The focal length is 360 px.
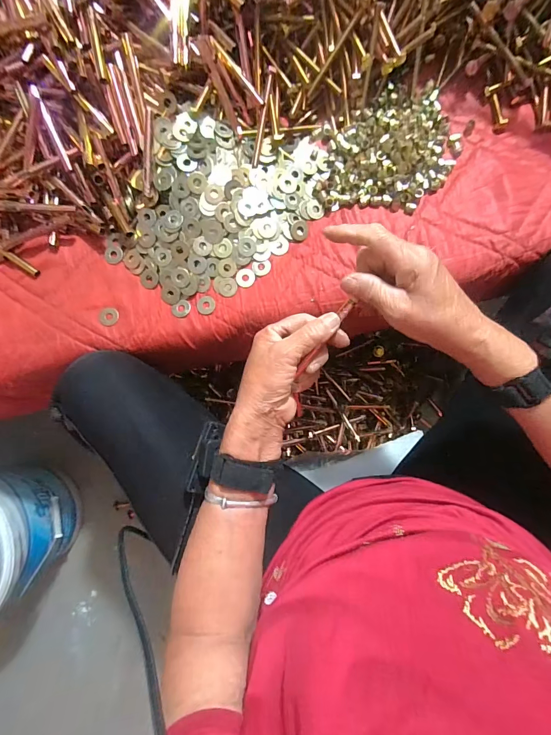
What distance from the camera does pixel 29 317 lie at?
1.367 feet

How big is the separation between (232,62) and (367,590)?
1.700 ft

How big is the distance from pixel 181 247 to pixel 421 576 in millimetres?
388

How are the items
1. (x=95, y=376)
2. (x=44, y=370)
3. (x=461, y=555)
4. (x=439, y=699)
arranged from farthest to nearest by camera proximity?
(x=44, y=370) → (x=95, y=376) → (x=461, y=555) → (x=439, y=699)

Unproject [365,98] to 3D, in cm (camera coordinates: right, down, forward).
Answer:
(10.4, -30.8, 41.6)

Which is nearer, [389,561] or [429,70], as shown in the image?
[389,561]

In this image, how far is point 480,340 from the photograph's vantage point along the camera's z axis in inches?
11.13

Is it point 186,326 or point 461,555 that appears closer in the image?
point 461,555

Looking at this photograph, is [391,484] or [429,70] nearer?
[391,484]

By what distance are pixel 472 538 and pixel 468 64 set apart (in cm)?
49.2

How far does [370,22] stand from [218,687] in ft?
1.982

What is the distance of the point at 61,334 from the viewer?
412mm

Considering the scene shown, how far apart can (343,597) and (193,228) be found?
38.1 centimetres

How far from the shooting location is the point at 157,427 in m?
0.406

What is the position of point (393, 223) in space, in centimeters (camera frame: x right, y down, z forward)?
(13.3, -16.2, 40.8)

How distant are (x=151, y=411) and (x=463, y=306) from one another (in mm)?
323

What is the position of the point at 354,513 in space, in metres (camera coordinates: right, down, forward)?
(0.077, 0.143, 0.355)

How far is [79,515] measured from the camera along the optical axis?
79.9cm

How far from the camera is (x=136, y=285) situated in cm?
42.1

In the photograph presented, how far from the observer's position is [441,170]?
409 millimetres

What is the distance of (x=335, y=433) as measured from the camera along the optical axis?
0.611 meters

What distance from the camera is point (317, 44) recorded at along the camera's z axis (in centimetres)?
40.3

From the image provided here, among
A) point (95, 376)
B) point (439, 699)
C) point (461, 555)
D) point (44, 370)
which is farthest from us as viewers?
point (44, 370)
